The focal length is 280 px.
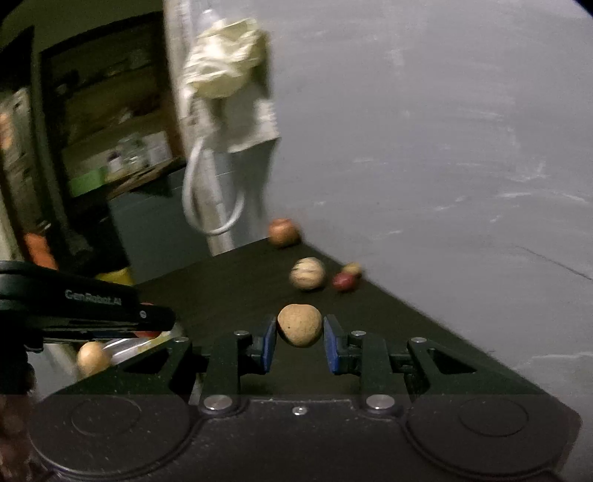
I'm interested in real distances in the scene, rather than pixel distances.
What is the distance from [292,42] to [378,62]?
0.211 m

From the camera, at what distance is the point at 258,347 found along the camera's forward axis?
10.1 centimetres

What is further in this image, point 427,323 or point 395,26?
point 427,323

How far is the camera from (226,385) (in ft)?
0.209

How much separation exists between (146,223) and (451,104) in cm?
118.3

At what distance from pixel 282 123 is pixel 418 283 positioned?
406mm

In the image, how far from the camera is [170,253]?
118.0cm

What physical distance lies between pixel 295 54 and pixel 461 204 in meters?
0.376

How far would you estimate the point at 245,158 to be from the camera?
0.774m

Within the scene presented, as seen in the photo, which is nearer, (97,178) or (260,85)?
(260,85)

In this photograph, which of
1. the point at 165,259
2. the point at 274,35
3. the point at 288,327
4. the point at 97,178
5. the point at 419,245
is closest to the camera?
the point at 288,327

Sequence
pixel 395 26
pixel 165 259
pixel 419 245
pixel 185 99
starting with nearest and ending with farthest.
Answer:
pixel 395 26, pixel 419 245, pixel 185 99, pixel 165 259

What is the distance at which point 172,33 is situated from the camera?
0.576m

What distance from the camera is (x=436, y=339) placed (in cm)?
31.8

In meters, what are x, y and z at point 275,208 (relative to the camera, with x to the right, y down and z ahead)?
(-0.063, -0.123, 0.705)

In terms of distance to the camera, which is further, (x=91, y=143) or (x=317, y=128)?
(x=91, y=143)

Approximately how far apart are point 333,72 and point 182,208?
0.987 m

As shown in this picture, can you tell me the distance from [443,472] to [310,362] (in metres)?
0.303

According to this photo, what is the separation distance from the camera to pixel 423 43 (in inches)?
8.23

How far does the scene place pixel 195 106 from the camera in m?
0.517

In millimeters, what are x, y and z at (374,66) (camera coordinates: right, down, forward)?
(94, -238, 280)

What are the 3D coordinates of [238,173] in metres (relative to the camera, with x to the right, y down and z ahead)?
(-0.189, -0.252, 0.811)

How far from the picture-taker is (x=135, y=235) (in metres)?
1.058
